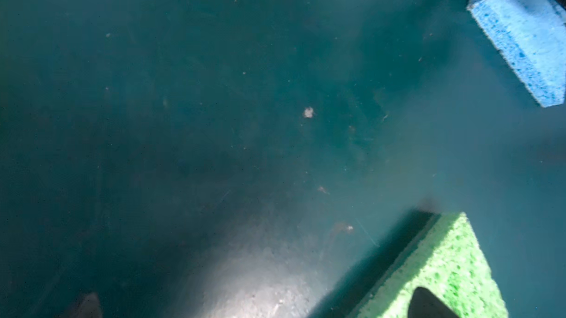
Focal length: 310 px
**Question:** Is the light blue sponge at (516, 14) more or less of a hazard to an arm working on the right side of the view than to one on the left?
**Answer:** more

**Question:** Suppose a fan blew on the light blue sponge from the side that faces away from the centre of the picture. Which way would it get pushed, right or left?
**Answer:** left

